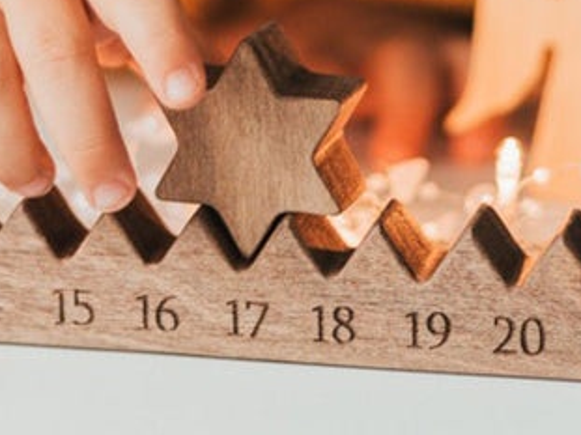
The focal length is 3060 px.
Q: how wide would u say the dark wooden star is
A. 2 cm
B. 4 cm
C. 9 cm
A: B. 4 cm
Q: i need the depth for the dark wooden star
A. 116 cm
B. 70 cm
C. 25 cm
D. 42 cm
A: B. 70 cm
